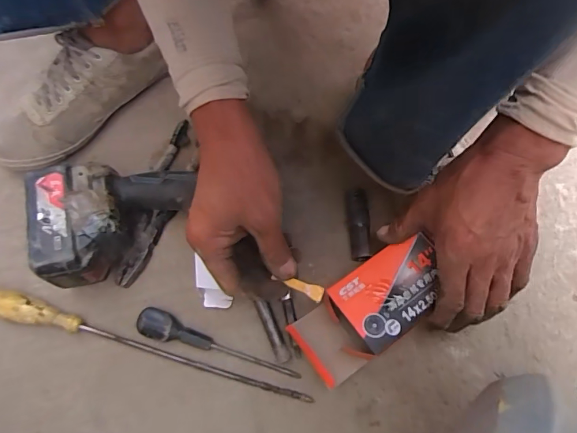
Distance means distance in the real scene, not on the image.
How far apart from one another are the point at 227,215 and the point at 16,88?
1.407 feet

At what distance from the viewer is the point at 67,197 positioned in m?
0.417

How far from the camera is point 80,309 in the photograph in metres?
0.474

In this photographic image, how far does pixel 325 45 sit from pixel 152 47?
0.717 ft

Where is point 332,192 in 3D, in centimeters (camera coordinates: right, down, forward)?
(5.2, -2.8, 51.4)

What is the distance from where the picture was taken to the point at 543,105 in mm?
312

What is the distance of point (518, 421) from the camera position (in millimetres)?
200

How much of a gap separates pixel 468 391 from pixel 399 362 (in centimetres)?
7.3

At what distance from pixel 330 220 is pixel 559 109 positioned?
0.837ft

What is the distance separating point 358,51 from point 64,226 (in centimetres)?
41.2

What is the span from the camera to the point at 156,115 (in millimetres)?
545

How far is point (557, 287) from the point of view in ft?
1.505

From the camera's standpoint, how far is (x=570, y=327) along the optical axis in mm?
443

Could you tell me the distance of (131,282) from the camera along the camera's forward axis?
47.3 cm

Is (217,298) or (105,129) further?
(105,129)

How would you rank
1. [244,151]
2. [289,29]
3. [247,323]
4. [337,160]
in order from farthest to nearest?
1. [289,29]
2. [337,160]
3. [247,323]
4. [244,151]

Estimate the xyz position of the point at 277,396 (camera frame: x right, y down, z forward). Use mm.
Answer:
(-11, 183, 433)

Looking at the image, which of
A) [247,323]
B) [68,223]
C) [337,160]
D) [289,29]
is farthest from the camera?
[289,29]

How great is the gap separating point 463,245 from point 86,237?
33.8cm

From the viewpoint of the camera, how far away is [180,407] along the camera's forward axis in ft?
1.429

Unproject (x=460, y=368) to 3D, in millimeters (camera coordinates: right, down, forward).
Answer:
(175, 155, 433)

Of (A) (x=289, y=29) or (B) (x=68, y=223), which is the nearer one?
(B) (x=68, y=223)

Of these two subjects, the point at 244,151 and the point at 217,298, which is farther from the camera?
the point at 217,298
